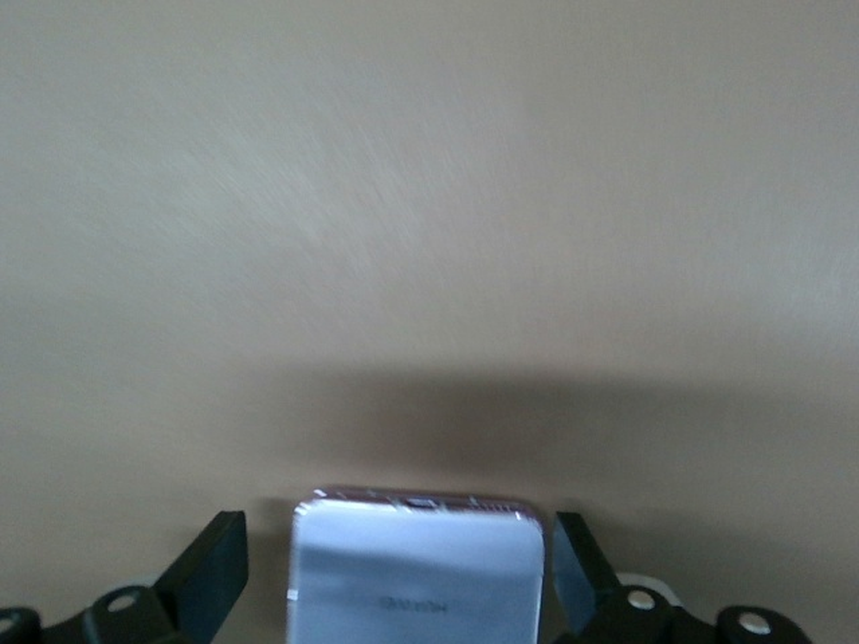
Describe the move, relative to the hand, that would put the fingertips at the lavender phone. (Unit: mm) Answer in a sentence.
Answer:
The TCP reaches the lavender phone after a tool-frame translation of 2 mm to the left, 4 mm down and 17 mm back.
